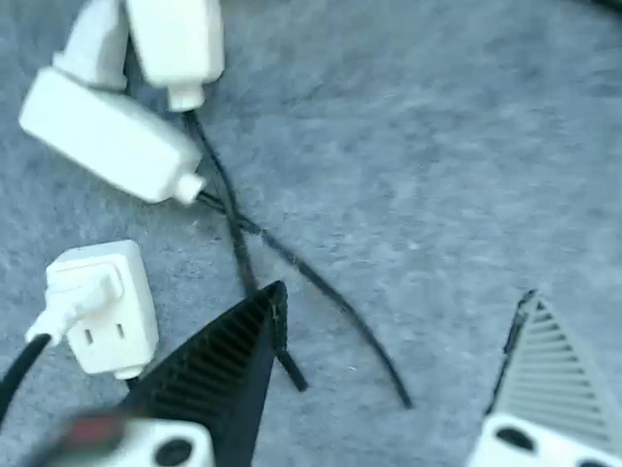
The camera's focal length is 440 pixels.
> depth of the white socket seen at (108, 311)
166mm.
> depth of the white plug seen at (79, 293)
152mm.
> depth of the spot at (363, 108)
148mm.
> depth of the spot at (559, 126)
146mm.
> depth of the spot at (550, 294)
168mm.
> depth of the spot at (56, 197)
170mm.
